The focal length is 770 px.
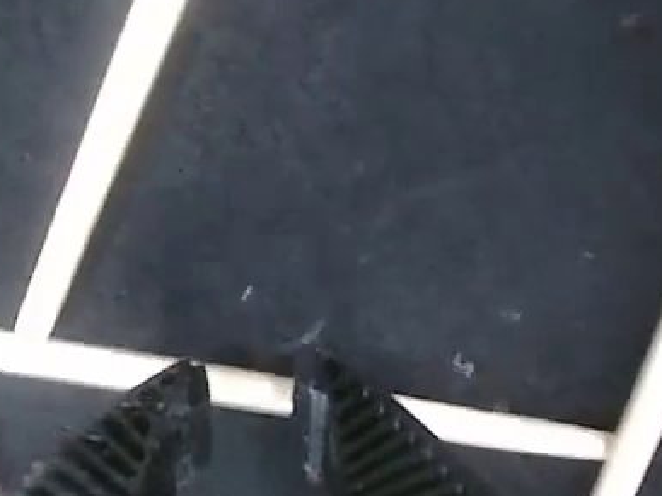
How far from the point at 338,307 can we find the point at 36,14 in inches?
2.37

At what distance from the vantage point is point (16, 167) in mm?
110

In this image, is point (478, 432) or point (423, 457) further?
point (478, 432)

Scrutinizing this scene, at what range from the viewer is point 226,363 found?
12.8 centimetres

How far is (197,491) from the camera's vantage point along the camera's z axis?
0.14 metres

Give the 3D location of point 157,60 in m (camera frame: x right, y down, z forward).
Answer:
(-0.023, -0.025, 0.103)

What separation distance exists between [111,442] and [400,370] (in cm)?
4.8

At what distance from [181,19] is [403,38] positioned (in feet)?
0.09

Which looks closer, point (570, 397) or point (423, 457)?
point (423, 457)

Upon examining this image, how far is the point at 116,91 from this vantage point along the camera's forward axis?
10.5 centimetres

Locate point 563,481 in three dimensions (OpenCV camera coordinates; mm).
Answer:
(41, 41, 140)

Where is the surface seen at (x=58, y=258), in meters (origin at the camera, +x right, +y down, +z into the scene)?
(-0.042, 0.002, 0.117)

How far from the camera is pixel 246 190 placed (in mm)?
112

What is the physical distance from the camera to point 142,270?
0.388 ft

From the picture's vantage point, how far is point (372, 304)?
0.12 metres

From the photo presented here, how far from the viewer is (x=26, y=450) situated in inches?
5.36

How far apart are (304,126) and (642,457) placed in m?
0.08

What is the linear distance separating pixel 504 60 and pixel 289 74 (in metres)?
0.03

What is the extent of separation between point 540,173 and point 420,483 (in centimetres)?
4.5

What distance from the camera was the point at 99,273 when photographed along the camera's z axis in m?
0.12
